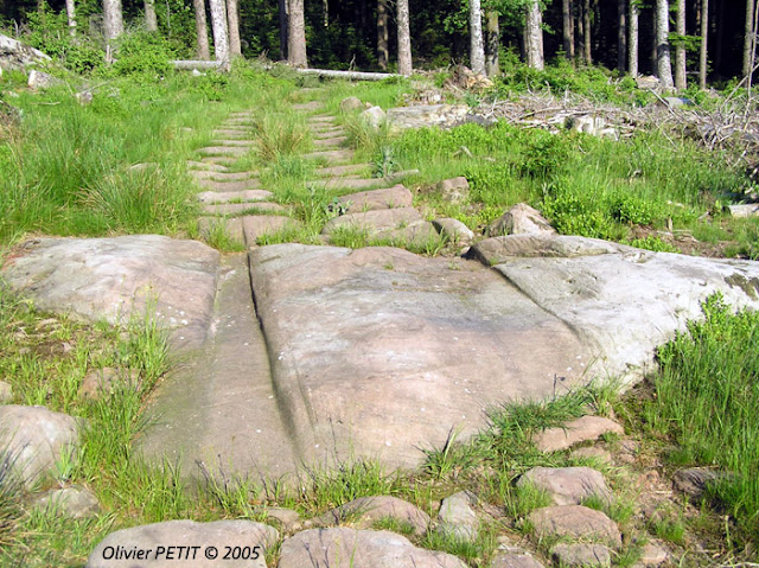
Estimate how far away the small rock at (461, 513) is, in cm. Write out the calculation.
Edges: (461, 491), (461, 540)
Physical size ≈ 19.2 cm
Apparent size = 540 - 491 = 49 px
Focal length ≈ 660 px
Distance = focal length × physical size / apparent size = 660 × 19.2 / 49 = 258.6 cm
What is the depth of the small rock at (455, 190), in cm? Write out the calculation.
Edges: (437, 189), (469, 189)
Physical size ≈ 32.6 cm
Apparent size = 469 - 437 = 32 px
Distance = focal length × physical size / apparent size = 660 × 32.6 / 32 = 672.4 cm
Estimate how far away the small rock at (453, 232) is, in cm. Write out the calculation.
Edges: (432, 220), (472, 240)
Physical size ≈ 37.5 cm
Apparent size = √((472 - 432)² + (240 - 220)²) = 45 px
Distance = focal length × physical size / apparent size = 660 × 37.5 / 45 = 550.0 cm
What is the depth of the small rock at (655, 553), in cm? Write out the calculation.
Edges: (641, 554), (668, 555)
Physical size ≈ 9.9 cm
Apparent size = √((668 - 641)² + (555 - 554)²) = 27 px
Distance = focal length × physical size / apparent size = 660 × 9.9 / 27 = 242.0 cm
